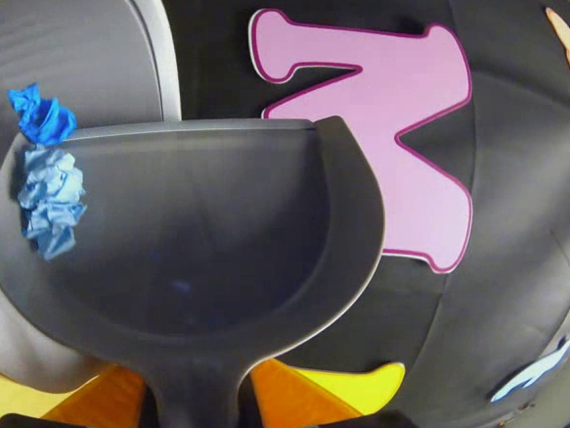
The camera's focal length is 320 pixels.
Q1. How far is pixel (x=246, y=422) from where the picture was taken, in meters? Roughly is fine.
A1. I'd estimate 0.08 meters.

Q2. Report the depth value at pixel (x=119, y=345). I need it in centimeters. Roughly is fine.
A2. Approximately 11 centimeters.

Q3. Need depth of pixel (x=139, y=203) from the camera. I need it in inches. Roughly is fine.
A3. About 6 inches.

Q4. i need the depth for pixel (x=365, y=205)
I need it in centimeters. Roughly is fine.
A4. 16 centimeters, roughly.

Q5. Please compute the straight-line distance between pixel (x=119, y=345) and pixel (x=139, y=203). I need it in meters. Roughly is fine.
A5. Approximately 0.08 meters.

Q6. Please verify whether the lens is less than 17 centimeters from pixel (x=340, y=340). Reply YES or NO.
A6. NO

